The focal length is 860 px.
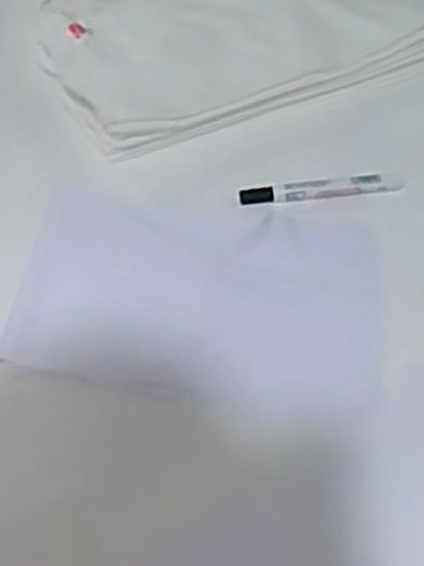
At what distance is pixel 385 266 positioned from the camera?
0.725 metres

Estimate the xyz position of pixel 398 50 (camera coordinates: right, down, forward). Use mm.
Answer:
(179, -226, 840)

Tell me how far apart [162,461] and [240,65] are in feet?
1.355

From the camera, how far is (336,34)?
854mm

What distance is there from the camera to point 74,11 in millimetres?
827

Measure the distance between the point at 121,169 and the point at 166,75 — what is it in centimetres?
11.4

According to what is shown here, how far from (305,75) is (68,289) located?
0.994ft

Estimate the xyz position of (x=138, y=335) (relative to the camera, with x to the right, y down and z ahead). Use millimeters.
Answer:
(-65, 46, 744)

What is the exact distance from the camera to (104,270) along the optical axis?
0.740m

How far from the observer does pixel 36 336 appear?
0.746 m

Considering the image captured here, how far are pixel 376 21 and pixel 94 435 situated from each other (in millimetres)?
506

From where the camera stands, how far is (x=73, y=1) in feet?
2.773

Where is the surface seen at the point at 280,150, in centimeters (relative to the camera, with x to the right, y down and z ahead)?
(6.5, -12.7, 82.3)

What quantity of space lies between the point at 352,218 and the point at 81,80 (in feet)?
0.970

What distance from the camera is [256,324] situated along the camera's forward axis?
731mm

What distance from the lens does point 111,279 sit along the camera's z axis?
738 mm

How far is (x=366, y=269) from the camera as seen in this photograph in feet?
2.383
